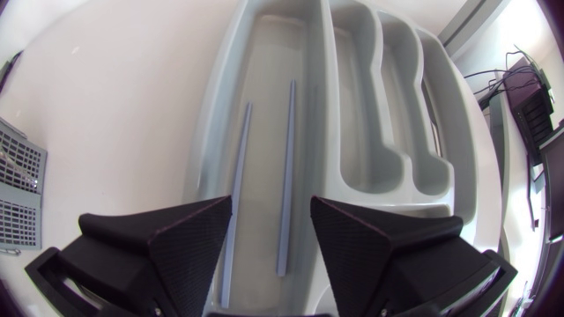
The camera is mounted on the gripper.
[INFO] pixel (195, 29) depth from viewpoint (cm): 21.2
[INFO] pixel (250, 109) or pixel (290, 278) in front: pixel (290, 278)
[INFO] pixel (316, 92) vs pixel (349, 70) farther: pixel (349, 70)
[INFO] line length pixel (349, 70) to pixel (250, 109) (cm): 12.6
[INFO] distance pixel (195, 29) to pixel (316, 92) (cm): 18.3
[INFO] camera proximity pixel (249, 185) vs pixel (201, 165): pixel (201, 165)
